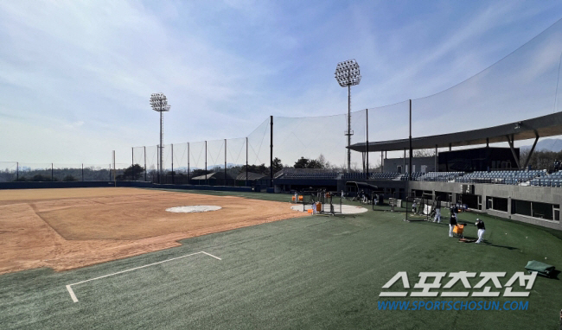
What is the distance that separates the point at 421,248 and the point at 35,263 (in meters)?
19.8

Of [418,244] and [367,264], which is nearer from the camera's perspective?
[367,264]

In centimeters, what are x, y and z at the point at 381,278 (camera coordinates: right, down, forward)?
(399, 450, 1023)

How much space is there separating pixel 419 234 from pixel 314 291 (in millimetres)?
11985

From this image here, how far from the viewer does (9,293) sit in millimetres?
9297

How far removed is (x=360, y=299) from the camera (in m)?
8.60

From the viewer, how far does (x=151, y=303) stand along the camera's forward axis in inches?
332

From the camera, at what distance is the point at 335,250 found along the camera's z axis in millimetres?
14219

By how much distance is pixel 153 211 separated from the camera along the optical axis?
99.1 feet

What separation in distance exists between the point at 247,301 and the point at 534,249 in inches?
623

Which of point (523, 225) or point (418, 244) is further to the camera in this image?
point (523, 225)

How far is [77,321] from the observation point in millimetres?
7457

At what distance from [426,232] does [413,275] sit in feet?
30.2

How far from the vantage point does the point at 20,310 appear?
8109 mm

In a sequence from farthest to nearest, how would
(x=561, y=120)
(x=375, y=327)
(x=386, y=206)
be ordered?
(x=386, y=206), (x=561, y=120), (x=375, y=327)

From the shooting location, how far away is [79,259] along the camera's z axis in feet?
42.7

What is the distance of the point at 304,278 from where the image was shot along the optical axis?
33.9 ft

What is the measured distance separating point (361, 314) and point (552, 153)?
9366 cm

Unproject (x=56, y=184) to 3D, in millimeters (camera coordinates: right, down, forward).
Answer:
(-65547, 5683, 75562)

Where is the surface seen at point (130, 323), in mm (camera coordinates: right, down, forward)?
(-4311, 4533, 7391)

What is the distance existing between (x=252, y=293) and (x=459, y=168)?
48146 millimetres

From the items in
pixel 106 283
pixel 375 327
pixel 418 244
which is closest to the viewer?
pixel 375 327

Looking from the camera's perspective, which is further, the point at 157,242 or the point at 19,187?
the point at 19,187
